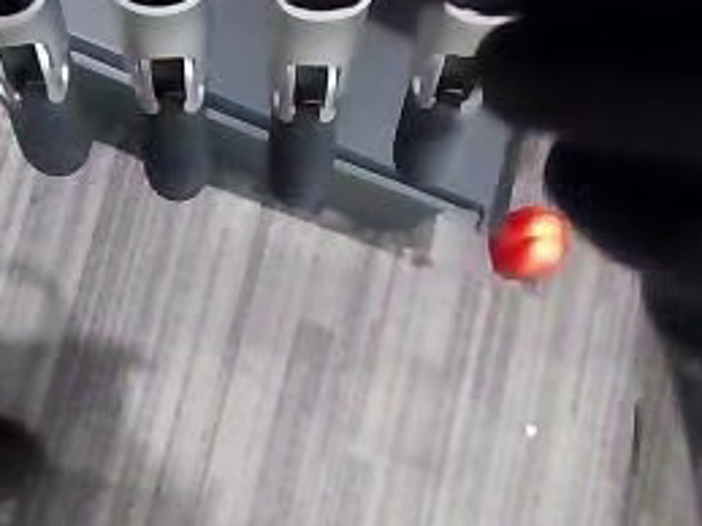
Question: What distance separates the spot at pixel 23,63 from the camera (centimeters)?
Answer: Approx. 13.5 centimeters

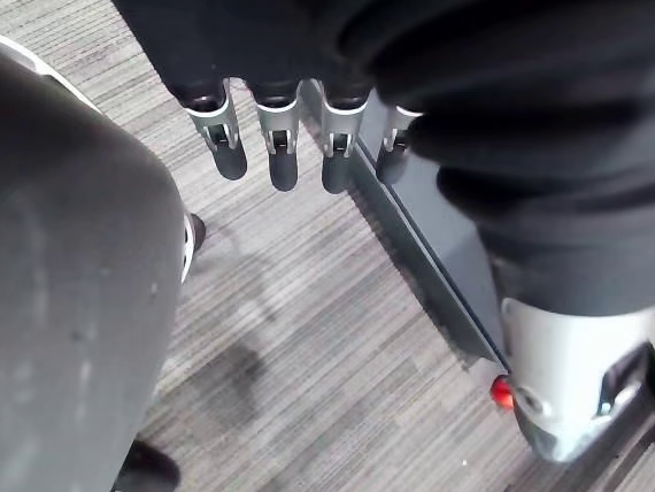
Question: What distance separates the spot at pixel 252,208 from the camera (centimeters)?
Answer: Approx. 60.5 centimeters

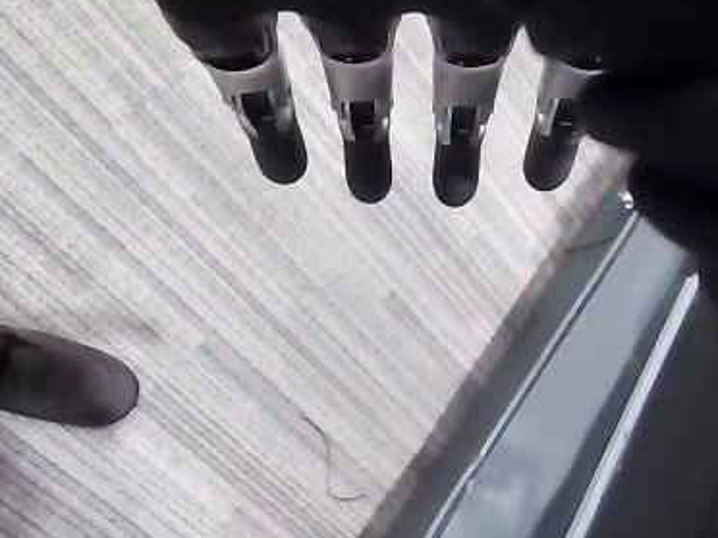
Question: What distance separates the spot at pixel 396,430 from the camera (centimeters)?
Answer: Approx. 65.8 centimeters

